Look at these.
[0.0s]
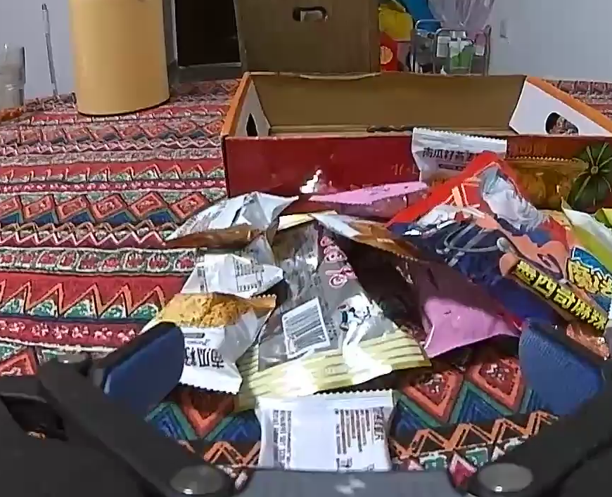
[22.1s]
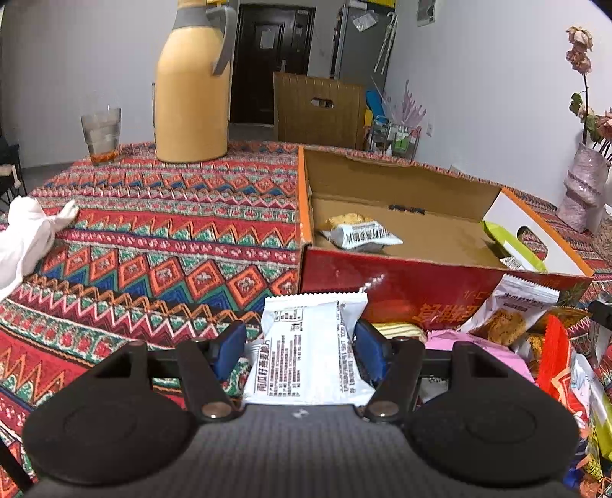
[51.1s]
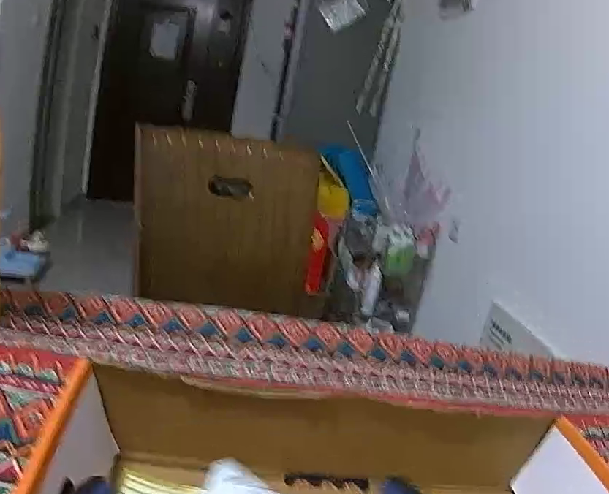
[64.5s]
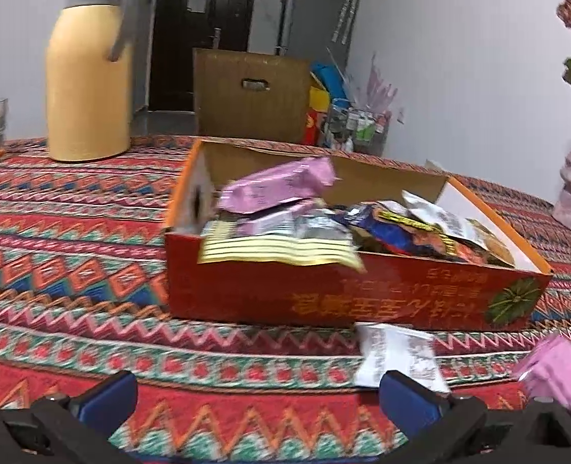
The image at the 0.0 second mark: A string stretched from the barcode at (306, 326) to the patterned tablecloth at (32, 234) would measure 25.5 centimeters.
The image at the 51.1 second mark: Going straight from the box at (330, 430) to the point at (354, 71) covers 285.6 centimeters.
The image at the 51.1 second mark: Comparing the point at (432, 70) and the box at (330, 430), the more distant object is the point at (432, 70).
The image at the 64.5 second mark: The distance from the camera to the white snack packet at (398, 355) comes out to 22.6 centimeters.
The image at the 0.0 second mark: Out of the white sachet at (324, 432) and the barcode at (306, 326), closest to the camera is the white sachet.
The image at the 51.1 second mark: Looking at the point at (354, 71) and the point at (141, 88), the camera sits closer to the point at (354, 71).
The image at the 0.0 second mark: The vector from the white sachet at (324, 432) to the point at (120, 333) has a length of 13.9 centimeters.
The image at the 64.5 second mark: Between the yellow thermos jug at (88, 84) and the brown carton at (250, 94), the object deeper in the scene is the brown carton.
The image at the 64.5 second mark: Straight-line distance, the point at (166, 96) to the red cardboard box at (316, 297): 484.8 centimeters.
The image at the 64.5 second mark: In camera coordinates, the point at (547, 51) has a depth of 87.6 centimeters.
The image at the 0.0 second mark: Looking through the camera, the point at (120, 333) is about 28.5 centimeters away.
